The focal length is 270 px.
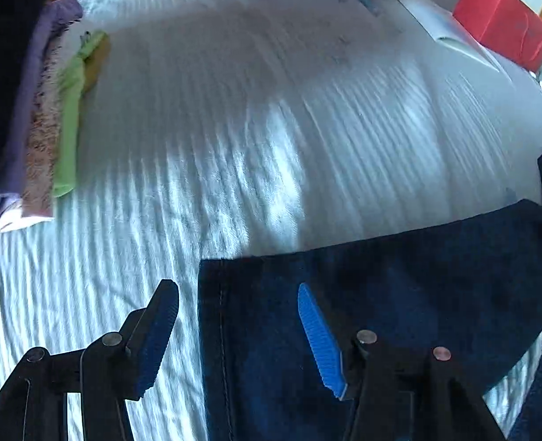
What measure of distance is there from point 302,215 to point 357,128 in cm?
8.5

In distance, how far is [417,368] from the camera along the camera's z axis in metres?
0.066

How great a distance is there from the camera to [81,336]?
0.391 ft

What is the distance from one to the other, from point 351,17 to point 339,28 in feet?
0.155

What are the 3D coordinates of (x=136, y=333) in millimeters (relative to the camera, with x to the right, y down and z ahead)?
(-42, 36, 74)

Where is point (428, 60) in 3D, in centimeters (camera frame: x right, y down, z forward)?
(19.5, -18.6, 24.6)

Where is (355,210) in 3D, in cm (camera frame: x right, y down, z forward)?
(5.3, -0.6, 16.5)

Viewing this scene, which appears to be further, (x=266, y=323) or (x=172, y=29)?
(x=172, y=29)

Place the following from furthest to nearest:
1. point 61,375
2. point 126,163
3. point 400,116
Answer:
1. point 400,116
2. point 126,163
3. point 61,375

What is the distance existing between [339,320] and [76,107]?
0.636ft

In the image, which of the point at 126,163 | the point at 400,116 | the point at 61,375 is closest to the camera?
the point at 61,375

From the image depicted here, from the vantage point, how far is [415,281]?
0.149m

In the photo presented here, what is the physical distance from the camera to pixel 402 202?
17.0 cm

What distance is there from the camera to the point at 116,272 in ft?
0.445

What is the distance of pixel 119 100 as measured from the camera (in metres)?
0.180

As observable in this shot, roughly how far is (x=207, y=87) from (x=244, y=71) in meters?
0.035

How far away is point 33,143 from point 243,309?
0.477 feet

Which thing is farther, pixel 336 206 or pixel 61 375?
pixel 336 206

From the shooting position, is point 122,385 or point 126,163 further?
point 126,163

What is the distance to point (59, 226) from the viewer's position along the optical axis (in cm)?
14.0

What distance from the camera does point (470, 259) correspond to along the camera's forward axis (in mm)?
157

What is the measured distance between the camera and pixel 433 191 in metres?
0.177

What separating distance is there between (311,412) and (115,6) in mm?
481
